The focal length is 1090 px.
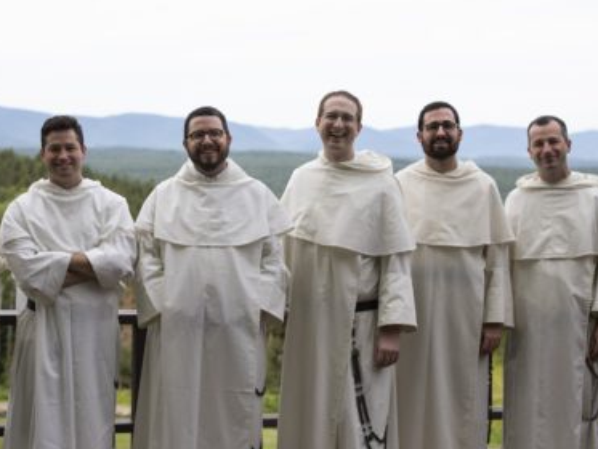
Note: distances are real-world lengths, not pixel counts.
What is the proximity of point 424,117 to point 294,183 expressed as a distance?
26.1 inches

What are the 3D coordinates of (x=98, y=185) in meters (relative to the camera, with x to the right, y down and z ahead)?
(-0.85, -0.17, 4.57)

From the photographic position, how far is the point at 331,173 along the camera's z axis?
4840mm

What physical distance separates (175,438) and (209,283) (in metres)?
0.65

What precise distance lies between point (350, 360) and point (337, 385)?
121 mm

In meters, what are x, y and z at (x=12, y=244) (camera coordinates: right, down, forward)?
(-1.16, 0.08, 4.35)

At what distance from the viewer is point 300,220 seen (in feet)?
15.8

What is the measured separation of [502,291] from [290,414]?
1.12 metres

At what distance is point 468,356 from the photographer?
497cm

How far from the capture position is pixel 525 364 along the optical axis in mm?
5139

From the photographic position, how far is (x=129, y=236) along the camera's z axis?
4.50 metres

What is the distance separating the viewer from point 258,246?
15.1 ft

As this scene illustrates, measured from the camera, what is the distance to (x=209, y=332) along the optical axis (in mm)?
4498

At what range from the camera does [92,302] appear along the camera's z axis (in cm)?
442

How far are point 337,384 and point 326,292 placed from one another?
391 mm

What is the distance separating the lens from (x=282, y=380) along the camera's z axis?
482cm

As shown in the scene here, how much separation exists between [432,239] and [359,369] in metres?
0.71

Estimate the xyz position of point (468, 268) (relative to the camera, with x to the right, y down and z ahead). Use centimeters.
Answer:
(77, 20, 498)
